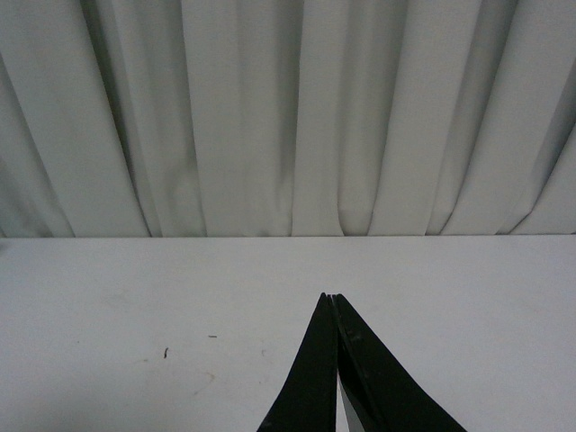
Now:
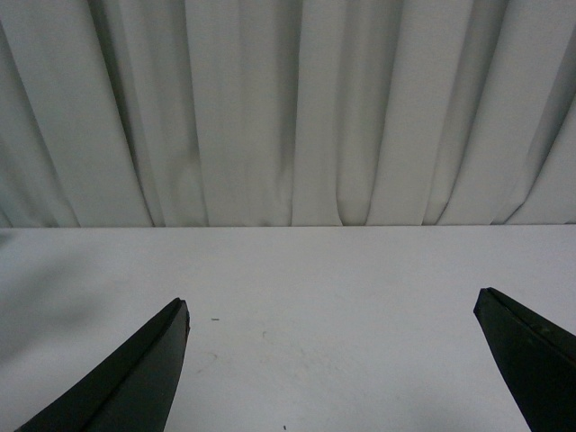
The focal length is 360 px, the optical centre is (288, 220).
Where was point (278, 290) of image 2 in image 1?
[278, 304]
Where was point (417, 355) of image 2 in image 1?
[422, 375]
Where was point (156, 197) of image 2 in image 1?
[152, 206]
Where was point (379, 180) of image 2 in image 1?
[382, 190]
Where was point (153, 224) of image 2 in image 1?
[150, 234]
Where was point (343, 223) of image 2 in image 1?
[344, 233]
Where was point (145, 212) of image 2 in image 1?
[141, 222]
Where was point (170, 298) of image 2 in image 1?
[166, 313]
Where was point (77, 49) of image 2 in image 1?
[71, 56]
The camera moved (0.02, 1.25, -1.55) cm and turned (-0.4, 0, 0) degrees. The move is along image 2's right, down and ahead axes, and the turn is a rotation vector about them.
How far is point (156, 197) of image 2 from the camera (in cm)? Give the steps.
Match in image 1: (152, 206)
Lens distortion: small
Corrected for the turn = (152, 206) rotated by (0.4, 0, 0) degrees = (152, 203)
Shift in y = 203 − 197 = 6 px, too small to triangulate
Depth by eye ≈ 58.8 cm
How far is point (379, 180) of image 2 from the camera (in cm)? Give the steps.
Match in image 1: (382, 190)
Lens distortion: small
Corrected for the turn = (382, 190) rotated by (0.4, 0, 0) degrees = (382, 187)
Shift in y = 187 − 180 = 7 px, too small to triangulate
Depth by eye ≈ 54.5 cm
